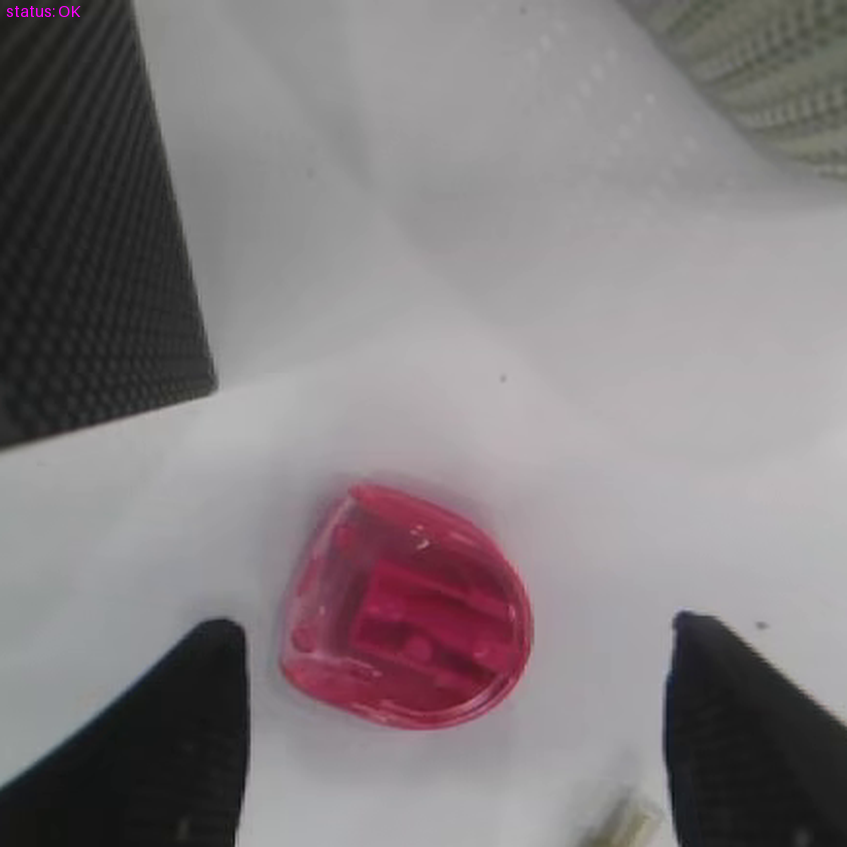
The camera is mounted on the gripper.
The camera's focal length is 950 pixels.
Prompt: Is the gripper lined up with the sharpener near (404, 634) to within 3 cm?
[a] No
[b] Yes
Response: b

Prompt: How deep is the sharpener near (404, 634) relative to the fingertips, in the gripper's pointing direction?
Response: 3.4 cm

